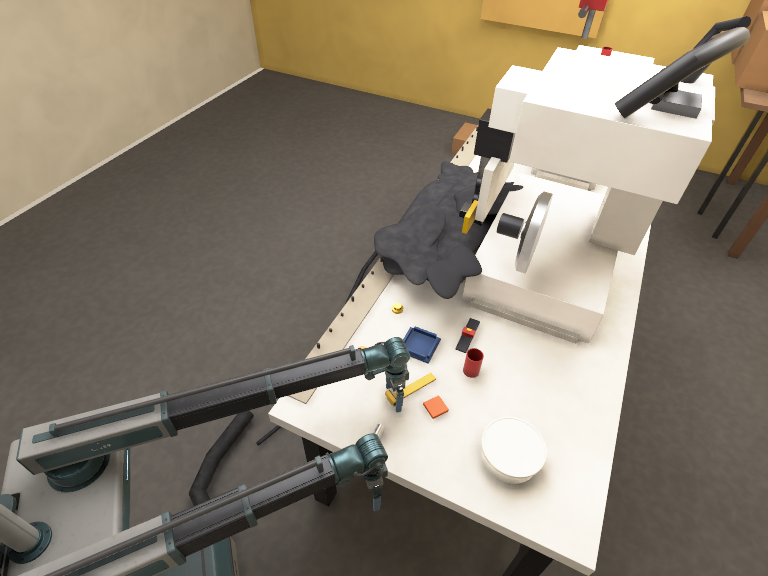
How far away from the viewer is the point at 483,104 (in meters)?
4.426

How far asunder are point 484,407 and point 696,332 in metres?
1.897

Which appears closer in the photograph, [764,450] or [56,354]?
[764,450]

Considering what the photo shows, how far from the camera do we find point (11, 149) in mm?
3268

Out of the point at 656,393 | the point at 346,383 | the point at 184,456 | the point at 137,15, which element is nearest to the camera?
the point at 346,383

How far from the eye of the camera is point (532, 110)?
142.3cm

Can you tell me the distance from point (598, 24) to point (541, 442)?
3401 mm

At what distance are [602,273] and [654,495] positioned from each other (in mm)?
1086

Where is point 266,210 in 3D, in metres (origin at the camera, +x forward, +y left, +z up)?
(3.492, 0.840, 0.554)

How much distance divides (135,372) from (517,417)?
6.433 feet

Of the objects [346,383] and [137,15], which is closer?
[346,383]

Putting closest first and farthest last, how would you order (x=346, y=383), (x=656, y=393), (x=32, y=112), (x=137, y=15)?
1. (x=346, y=383)
2. (x=656, y=393)
3. (x=32, y=112)
4. (x=137, y=15)

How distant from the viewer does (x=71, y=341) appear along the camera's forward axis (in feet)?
8.682

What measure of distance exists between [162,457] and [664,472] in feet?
7.416

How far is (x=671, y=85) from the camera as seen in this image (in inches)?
49.40

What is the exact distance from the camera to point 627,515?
2063mm

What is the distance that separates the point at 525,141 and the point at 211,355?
1923 millimetres

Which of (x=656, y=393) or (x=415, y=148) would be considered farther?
(x=415, y=148)

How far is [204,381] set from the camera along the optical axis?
2.485m

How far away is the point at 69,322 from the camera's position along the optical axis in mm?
2738

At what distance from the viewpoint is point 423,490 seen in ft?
4.547

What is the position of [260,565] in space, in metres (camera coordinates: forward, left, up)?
(1.905, 0.481, -1.082)

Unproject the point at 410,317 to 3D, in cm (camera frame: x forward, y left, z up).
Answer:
(182.0, -9.9, -11.0)
